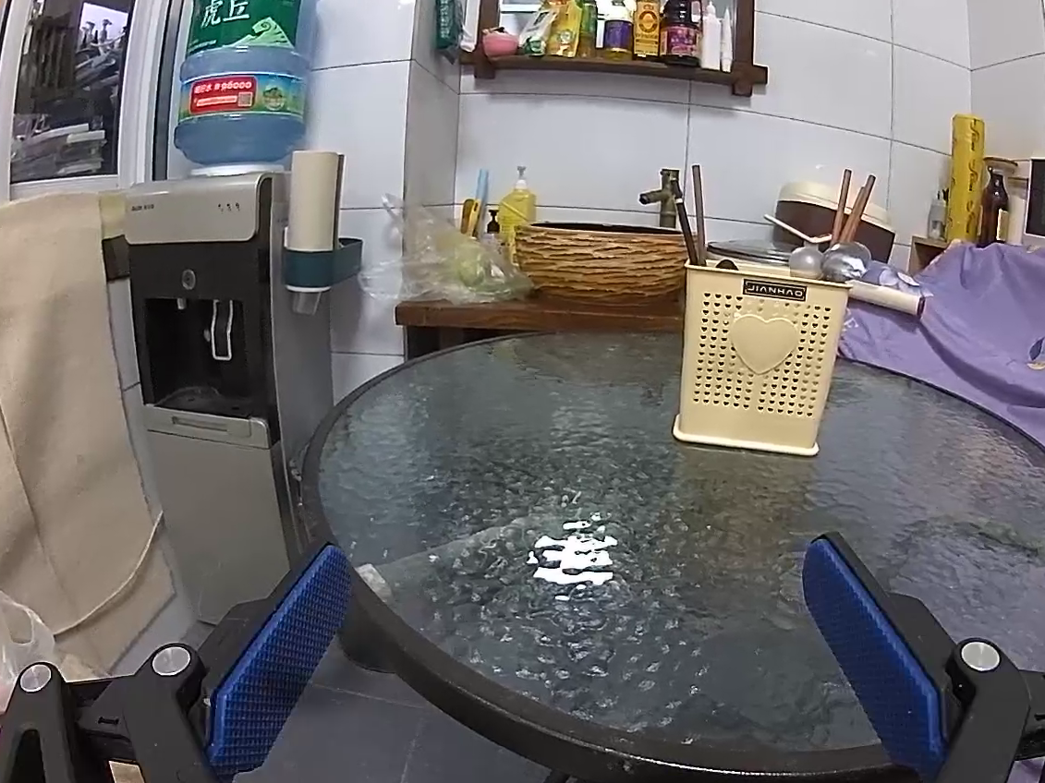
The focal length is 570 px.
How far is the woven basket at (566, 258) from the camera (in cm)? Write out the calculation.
Actual span ≈ 13.4 cm
Edges: (600, 298), (601, 225)
Span in pixels = √((601 - 600)² + (298 - 225)²) = 73 px
Distance from the camera = focal length · actual span / span in pixels = 570 · 13.4 / 73 = 104.6 cm
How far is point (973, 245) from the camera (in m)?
1.117
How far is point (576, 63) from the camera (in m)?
1.213
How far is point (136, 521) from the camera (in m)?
0.832
